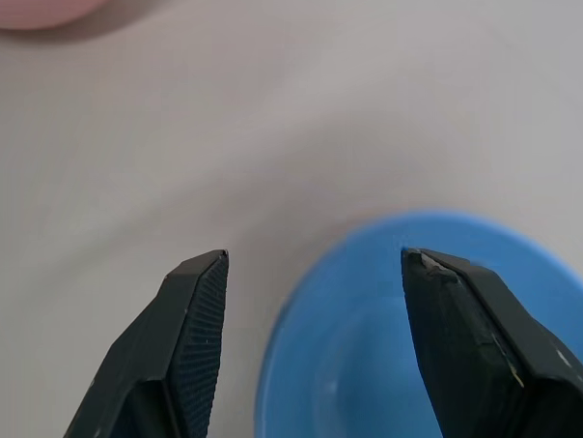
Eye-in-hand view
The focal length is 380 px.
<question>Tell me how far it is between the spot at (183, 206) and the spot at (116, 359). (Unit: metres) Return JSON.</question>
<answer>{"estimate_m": 0.119}</answer>
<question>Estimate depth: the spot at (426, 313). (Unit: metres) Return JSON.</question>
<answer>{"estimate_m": 0.084}</answer>
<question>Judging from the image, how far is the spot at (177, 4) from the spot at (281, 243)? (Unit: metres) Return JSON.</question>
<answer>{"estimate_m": 0.150}</answer>
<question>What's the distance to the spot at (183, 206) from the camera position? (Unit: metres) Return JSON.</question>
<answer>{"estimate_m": 0.175}</answer>
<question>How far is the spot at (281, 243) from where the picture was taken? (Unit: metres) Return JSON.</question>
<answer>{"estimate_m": 0.177}</answer>
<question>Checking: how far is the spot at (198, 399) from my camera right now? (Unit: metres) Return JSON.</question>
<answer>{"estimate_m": 0.070}</answer>
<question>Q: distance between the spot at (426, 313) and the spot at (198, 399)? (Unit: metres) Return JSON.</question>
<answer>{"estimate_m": 0.051}</answer>
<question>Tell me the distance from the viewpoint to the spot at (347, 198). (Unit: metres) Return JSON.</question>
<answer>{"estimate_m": 0.197}</answer>
